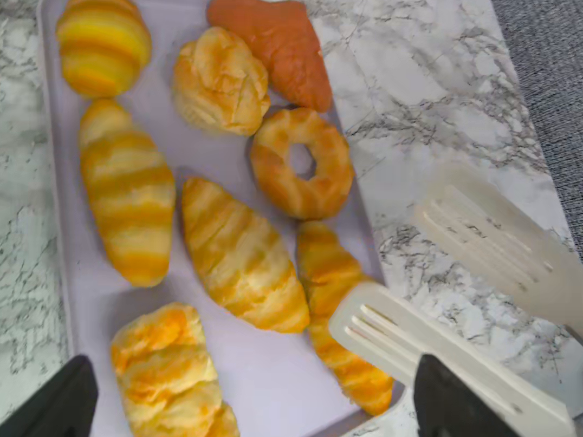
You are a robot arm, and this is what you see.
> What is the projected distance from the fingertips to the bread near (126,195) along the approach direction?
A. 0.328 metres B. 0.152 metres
B
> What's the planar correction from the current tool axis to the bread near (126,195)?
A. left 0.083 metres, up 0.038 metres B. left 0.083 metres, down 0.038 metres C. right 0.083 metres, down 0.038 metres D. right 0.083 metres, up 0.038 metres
B
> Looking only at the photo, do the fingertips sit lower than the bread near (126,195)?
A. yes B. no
A
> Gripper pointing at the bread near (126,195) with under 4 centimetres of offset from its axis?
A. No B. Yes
A
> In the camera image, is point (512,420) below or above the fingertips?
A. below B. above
A
